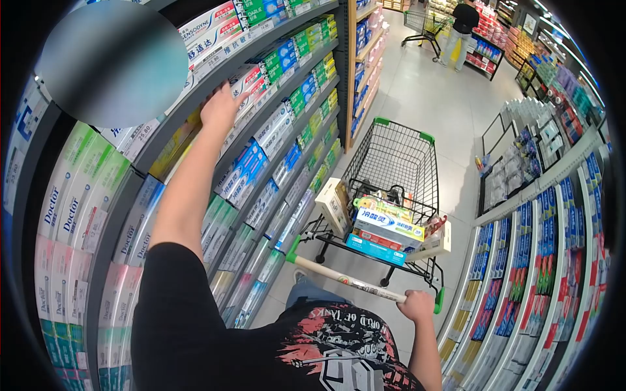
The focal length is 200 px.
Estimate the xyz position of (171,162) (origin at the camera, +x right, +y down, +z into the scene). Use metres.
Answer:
(-0.354, -0.102, 0.411)

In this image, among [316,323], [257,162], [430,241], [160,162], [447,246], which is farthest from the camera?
[257,162]

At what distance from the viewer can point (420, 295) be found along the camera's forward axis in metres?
0.47

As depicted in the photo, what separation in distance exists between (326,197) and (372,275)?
912 mm

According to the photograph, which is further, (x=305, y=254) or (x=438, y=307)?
(x=305, y=254)

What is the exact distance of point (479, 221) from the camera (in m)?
1.22

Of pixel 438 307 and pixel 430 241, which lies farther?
pixel 430 241

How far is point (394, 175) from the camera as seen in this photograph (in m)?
1.12

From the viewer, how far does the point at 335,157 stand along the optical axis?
1.50 m

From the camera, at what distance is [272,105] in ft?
2.09

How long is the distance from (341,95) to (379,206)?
84.2 cm

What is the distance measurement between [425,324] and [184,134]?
2.650 ft

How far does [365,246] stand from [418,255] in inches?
9.46

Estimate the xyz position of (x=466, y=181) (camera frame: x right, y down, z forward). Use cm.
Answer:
(143.3, -20.2, 145.0)

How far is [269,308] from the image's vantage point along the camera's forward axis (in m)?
1.32

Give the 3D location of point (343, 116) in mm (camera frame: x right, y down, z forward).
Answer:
(220, -603, 1293)

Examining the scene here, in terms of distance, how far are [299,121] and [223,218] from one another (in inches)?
21.02

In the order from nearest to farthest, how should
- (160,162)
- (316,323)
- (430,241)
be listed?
(316,323)
(160,162)
(430,241)

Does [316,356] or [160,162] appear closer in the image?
[316,356]

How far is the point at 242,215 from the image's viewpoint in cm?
75.8

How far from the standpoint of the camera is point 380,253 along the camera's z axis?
625mm

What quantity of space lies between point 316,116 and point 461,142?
5.838ft

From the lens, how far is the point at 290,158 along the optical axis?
97.2 centimetres
